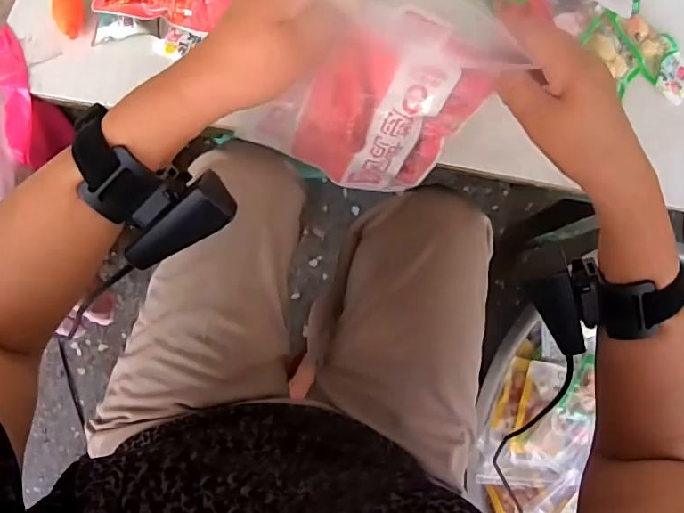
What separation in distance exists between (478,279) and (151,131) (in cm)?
35.3

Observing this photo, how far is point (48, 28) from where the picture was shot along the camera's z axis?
17.44 inches

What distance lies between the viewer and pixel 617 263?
0.933 ft

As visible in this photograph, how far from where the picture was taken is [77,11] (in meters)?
0.43

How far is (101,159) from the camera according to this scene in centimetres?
25.6

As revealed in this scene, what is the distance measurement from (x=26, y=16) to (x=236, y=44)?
0.35m

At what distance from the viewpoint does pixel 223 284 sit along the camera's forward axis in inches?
17.89

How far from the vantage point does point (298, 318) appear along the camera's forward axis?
3.010 ft

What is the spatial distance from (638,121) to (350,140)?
13.56 inches

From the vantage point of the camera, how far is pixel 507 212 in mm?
989

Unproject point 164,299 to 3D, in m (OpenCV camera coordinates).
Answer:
(-0.152, 0.041, 0.454)

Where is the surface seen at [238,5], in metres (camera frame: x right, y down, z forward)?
(-0.053, -0.126, 0.253)

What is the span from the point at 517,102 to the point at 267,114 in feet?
0.58

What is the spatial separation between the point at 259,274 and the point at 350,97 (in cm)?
20.7

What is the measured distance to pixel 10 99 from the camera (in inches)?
16.85

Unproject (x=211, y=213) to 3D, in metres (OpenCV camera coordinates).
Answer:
(-0.074, -0.024, 0.303)

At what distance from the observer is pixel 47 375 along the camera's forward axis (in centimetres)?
83.7
